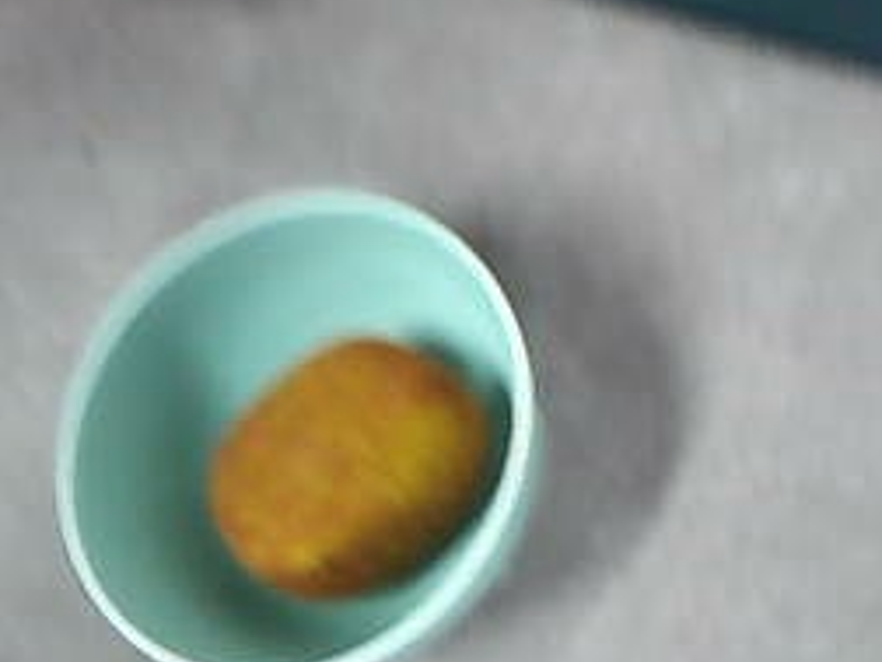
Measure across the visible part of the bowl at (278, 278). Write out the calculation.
Actual size ~ 11.7 cm
Edge pixels: (64, 533), (522, 349)
Apparent size = sqrt((522 - 64)**2 + (533 - 349)**2) = 494 px
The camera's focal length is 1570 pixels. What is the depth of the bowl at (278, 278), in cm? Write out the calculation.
Distance = focal length * actual size / apparent size = 1570 * 11.7 / 494 = 37.2 cm
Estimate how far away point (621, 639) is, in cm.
38.6
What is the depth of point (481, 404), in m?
0.39
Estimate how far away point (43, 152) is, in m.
0.49
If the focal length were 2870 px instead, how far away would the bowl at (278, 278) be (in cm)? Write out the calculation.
Distance = focal length * actual size / apparent size = 2870 * 11.7 / 494 = 68.0 cm
